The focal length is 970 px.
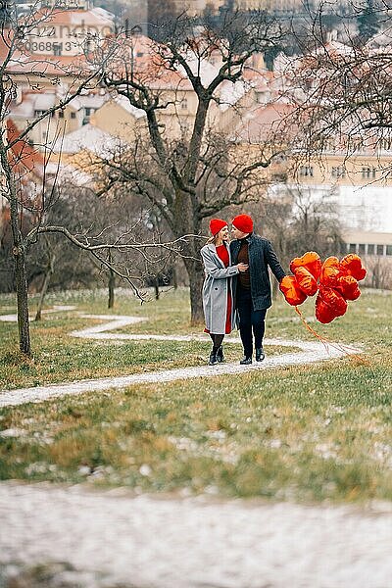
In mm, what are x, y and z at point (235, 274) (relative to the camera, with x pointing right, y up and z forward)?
(584, 281, 14289)

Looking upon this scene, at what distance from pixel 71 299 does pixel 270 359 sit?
30474mm

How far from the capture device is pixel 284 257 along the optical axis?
142ft

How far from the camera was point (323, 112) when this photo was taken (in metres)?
15.0

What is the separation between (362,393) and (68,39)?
17133 mm

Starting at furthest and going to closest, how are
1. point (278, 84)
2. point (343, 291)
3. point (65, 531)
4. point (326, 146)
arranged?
point (278, 84) → point (326, 146) → point (343, 291) → point (65, 531)

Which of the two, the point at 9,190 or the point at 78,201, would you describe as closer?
the point at 9,190

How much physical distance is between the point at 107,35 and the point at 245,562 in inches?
803

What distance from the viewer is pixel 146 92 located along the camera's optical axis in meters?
26.8

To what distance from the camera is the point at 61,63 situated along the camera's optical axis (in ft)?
67.9

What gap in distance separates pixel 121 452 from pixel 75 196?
3325cm

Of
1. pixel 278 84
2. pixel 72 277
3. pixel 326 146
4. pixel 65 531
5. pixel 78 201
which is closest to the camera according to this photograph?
pixel 65 531

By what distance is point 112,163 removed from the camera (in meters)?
27.7

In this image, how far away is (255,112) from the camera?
29.8 metres

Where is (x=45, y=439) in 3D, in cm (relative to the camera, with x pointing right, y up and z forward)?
(-132, -128, 852)

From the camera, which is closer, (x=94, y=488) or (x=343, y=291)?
(x=94, y=488)

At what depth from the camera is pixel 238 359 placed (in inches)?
650

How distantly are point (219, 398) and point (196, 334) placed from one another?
14.2 m

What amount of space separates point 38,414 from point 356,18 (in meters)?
10.0

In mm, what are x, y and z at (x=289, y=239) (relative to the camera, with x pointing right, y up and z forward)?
(4244, 2466, 44062)

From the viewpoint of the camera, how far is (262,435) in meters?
8.42

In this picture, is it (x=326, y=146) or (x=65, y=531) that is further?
(x=326, y=146)

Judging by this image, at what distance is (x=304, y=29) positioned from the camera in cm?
1970
